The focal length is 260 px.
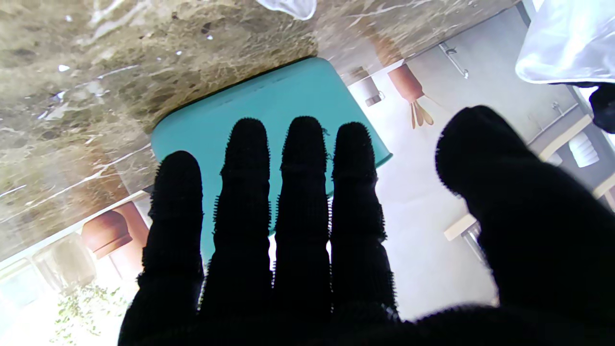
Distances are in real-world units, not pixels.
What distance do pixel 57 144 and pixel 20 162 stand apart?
3.0 centimetres

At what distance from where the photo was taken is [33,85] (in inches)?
5.66

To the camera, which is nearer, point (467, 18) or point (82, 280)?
point (82, 280)

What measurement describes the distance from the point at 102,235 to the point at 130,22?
0.50 metres

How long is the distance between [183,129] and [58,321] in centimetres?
50.0

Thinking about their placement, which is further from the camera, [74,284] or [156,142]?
[74,284]

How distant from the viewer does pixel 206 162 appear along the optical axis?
248mm

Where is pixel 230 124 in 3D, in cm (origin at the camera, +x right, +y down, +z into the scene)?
(-6.7, -4.7, 25.9)

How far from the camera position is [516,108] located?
2.608 ft

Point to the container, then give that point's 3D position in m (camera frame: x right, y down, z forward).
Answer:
[268, 98], at (-0.031, -0.077, 0.276)

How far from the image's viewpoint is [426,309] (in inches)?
25.09

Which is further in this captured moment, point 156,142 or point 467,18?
point 467,18

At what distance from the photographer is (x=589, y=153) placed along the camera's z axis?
2.768ft

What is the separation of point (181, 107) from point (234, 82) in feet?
0.19

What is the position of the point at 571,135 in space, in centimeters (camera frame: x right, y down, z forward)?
(88.1, -11.8, 83.2)

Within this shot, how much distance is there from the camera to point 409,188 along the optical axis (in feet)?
2.22

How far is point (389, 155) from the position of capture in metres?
0.32

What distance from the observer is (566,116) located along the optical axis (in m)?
0.84
